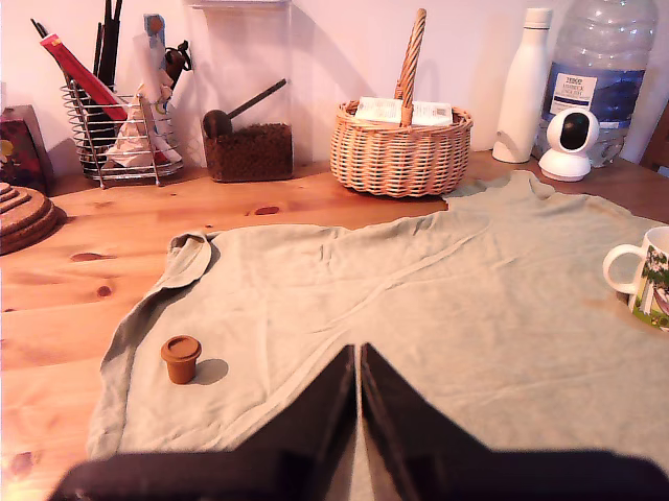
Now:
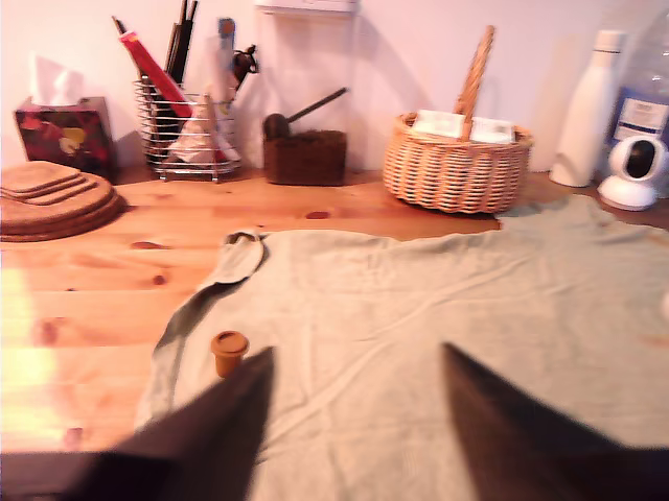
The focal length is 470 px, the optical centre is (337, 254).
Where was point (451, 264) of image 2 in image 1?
[401, 248]
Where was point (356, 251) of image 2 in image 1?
[308, 243]
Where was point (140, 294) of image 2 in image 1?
[84, 308]
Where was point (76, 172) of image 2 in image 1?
[8, 187]
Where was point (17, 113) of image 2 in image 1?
out of view
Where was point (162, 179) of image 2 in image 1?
[101, 186]
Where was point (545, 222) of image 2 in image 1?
[489, 199]
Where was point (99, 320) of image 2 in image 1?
[42, 339]
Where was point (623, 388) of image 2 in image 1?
[569, 352]
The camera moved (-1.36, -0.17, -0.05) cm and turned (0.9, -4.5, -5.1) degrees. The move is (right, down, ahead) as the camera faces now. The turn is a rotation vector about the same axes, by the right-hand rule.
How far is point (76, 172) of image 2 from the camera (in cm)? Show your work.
Match in image 1: (8, 187)
Lens distortion: small
Corrected for the turn = (8, 187) rotated by (-0.9, 4.5, 5.1) degrees = (67, 172)
Parallax in x = 67 - 76 = -9 px, too small to triangulate
Depth by eye ≈ 65.0 cm
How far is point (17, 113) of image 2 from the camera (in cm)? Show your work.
Match in image 1: out of view, so can't triangulate
Depth by eye ≈ 64.9 cm
